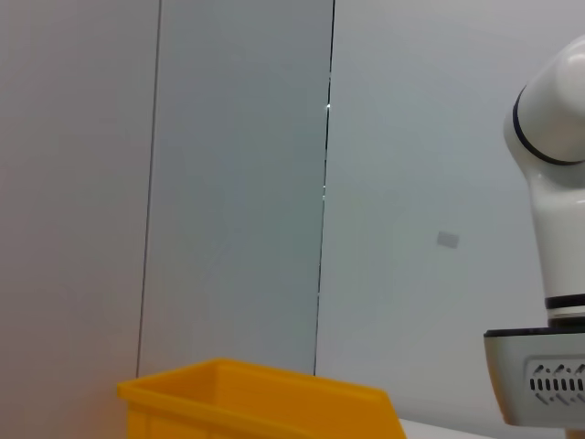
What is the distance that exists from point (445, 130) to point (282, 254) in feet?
1.00

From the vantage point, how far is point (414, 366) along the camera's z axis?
83.4 centimetres

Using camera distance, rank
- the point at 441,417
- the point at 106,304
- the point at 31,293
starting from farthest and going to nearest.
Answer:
the point at 441,417, the point at 106,304, the point at 31,293

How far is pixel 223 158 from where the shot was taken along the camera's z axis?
2.134 feet

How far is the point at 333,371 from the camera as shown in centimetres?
88.6

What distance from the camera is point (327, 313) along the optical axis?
894 millimetres

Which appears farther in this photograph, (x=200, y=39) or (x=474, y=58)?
(x=474, y=58)

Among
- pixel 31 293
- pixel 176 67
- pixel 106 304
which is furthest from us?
pixel 176 67

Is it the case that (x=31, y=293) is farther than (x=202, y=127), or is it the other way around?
(x=202, y=127)

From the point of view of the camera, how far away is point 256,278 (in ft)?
2.38

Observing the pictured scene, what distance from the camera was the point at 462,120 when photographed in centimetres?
82.3

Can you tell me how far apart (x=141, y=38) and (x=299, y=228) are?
388mm

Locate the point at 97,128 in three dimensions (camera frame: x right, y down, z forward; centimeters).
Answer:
(-16.3, -8.1, 48.3)

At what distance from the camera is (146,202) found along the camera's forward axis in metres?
0.54

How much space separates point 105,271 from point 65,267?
0.04 metres

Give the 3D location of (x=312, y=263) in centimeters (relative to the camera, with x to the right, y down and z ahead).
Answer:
(4.0, 6.6, 87.7)

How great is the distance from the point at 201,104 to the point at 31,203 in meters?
0.24

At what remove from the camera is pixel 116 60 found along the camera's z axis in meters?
0.50

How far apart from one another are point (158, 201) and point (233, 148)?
5.79 inches

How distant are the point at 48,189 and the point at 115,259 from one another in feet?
0.30

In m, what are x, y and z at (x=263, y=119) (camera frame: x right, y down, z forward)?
(-0.030, -0.134, 0.728)

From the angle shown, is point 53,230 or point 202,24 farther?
point 202,24

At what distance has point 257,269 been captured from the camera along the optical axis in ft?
2.39
